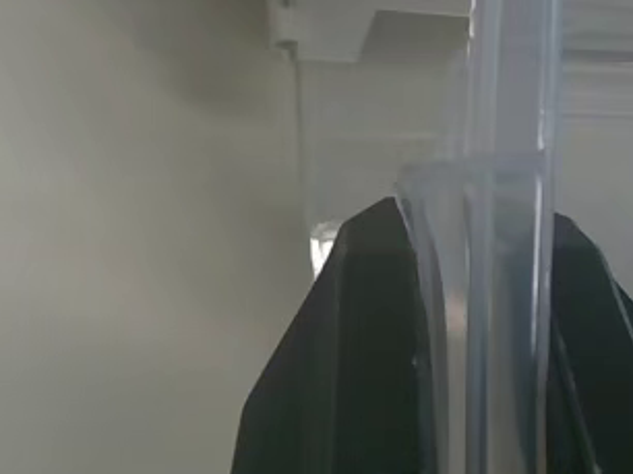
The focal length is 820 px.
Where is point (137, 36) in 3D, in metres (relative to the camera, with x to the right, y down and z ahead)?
(-0.038, -0.044, 0.178)

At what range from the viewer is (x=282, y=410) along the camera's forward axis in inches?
2.66

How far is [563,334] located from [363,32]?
12.7 centimetres

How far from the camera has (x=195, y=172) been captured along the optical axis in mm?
176

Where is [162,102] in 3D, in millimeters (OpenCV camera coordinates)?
(-33, -29, 177)

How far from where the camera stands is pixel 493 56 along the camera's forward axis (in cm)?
8.1

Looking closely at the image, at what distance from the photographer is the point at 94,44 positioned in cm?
17.6

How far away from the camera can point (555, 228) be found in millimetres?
78

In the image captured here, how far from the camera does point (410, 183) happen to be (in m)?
0.083

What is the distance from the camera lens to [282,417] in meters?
0.067

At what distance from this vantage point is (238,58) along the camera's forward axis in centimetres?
18.0

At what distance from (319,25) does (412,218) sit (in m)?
0.112

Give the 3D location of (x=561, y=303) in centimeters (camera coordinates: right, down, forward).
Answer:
(2.2, 0.6, 7.2)

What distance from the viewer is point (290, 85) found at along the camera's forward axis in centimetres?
18.1

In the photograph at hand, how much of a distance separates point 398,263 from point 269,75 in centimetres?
11.2
